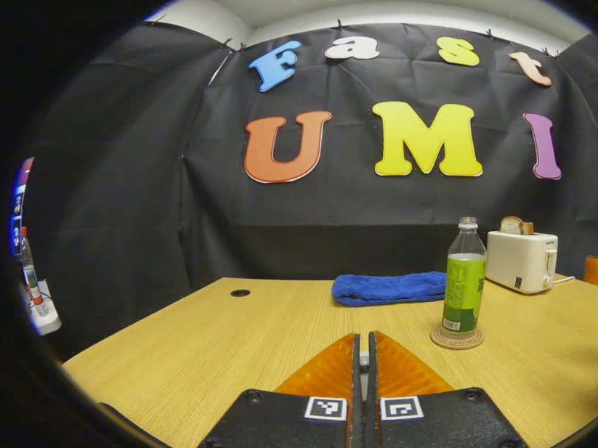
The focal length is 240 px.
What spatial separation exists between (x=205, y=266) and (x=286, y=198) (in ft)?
1.439

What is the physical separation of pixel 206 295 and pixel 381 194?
0.591m

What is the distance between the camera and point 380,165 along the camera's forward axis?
2.128ft

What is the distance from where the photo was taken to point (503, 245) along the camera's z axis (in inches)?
15.96

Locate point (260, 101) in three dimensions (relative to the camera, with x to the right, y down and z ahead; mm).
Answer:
(-197, -568, 825)

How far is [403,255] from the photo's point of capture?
2.005ft

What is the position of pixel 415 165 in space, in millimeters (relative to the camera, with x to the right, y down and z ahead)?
(340, -210, 609)

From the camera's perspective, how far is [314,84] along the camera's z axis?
76.0cm

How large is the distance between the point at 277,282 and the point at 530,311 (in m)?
0.683

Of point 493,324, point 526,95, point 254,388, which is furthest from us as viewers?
point 526,95

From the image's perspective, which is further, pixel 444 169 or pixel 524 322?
pixel 444 169

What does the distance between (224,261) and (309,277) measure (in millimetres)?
337

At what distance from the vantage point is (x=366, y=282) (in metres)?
0.533

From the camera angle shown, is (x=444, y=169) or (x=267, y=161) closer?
(x=444, y=169)

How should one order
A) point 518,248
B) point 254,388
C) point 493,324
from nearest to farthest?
1. point 254,388
2. point 493,324
3. point 518,248

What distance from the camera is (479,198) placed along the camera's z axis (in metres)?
0.526

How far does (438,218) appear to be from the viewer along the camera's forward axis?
0.575m

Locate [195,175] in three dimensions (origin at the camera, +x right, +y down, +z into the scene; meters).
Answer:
(-0.422, -0.216, 0.830)

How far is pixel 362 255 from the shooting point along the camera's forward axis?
651 millimetres

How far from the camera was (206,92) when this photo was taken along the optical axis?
866mm

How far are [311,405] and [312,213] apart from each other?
2.153 feet

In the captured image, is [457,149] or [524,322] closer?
[524,322]

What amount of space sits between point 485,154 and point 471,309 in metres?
0.594
